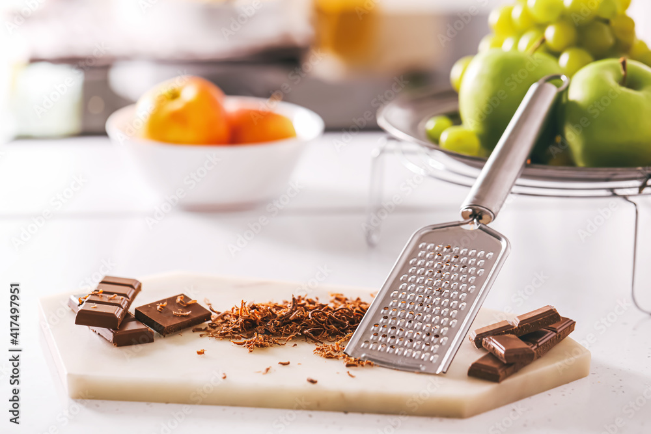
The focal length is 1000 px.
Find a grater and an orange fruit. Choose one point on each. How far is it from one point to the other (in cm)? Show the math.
Grater: at (451, 259), depth ~ 68.4 cm
Orange fruit: at (184, 112), depth ~ 90.3 cm
Offset in the image plane ~ 24.7 cm
Depth offset = 90.3 - 68.4 = 21.9 cm
Straight-line distance = sqrt(offset in the image plane**2 + depth offset**2) = sqrt(24.7**2 + 21.9**2) = 33.0 cm
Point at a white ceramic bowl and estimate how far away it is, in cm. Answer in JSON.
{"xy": [219, 161], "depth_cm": 89.0}
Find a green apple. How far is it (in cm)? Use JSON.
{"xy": [499, 90], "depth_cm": 77.7}
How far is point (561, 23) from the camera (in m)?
0.81
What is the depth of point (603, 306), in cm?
77.2
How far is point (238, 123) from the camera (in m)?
0.94
